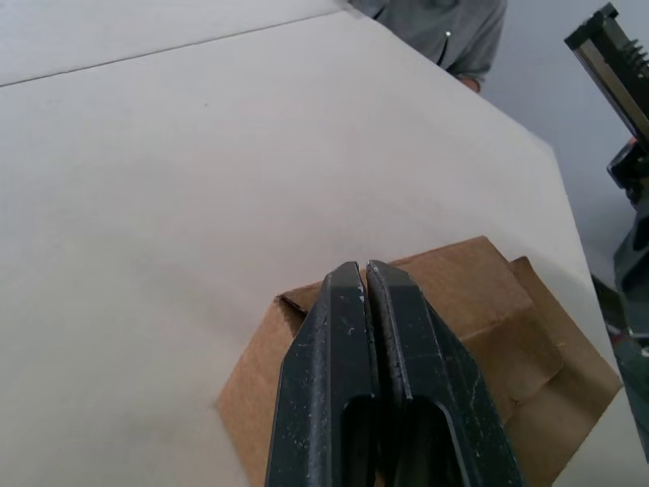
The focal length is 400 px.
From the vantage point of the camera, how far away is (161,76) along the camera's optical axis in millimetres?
244

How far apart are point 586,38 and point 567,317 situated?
0.302 feet

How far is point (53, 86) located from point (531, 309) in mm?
233

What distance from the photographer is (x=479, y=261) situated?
5.08 inches

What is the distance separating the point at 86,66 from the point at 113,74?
14 mm

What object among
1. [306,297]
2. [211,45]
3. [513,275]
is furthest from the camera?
[211,45]

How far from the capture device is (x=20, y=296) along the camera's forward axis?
0.403ft

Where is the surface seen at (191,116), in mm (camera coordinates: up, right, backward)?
(74, -78, -233)

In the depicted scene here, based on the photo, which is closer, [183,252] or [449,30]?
[183,252]

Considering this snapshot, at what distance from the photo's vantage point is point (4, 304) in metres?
0.119

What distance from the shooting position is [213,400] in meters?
0.126

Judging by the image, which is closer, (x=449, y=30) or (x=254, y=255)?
(x=254, y=255)

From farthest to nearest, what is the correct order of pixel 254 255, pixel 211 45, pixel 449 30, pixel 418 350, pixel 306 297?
pixel 449 30 → pixel 211 45 → pixel 254 255 → pixel 306 297 → pixel 418 350

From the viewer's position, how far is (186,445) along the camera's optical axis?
11.4cm

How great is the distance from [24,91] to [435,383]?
0.726ft

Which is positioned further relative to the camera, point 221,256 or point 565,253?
point 565,253

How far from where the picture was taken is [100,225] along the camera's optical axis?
6.11 inches

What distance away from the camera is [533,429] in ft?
0.358

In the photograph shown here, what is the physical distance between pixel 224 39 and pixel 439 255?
27.6 cm

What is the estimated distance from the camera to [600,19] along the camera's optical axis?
0.126m

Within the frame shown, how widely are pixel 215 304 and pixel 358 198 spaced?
0.425ft

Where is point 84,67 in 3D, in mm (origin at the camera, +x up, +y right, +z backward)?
(97, -134, -219)

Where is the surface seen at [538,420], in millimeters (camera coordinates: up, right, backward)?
(-50, 60, -111)
